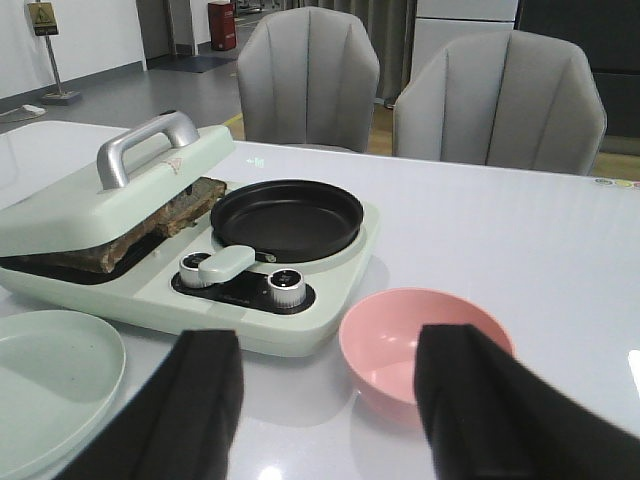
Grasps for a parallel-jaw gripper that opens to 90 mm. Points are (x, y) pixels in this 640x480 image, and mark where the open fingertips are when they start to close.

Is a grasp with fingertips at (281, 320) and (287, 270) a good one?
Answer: Yes

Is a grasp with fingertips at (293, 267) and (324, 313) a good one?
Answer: No

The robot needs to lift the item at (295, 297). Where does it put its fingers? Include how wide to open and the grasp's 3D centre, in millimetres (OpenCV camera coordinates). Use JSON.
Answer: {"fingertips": [[266, 312], [316, 283]], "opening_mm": 58, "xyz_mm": [-21, 59, 418]}

